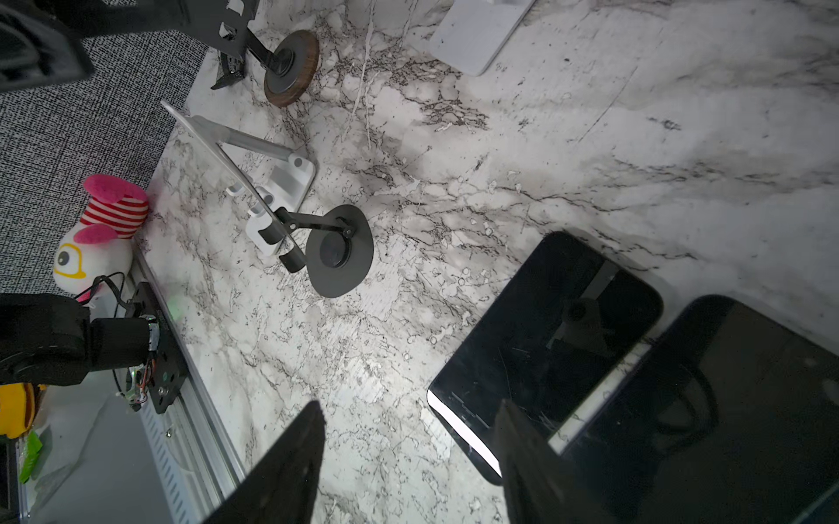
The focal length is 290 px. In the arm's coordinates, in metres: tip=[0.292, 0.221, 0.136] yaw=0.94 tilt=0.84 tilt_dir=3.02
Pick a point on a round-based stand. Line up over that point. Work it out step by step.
Round-based stand: pixel (286, 84)
Spot straight below the gripper: (487, 371)
Gap right in the image ≈ -0.220 m
Gap up in the image ≈ 0.298 m
Image right, in the arm's axes = (cos(yaw), sin(yaw)) = (cos(0.94), sin(0.94)) = (0.590, 0.808)
Image up, in the arm's axes = (-sin(yaw), cos(yaw)) = (-0.808, 0.590)
Move = gap right · image right + gap up · image up = -0.220 · (0.590, 0.808) + 0.298 · (-0.808, 0.590) = (-0.371, -0.002) m
New position = tip + move = (0.292, 0.221) + (-0.371, -0.002) = (-0.079, 0.219) m
Distance to move = √((-0.371)² + (-0.002)²) = 0.371 m
Lined up already (within 0.02 m)? 0.371 ≥ 0.02, so no
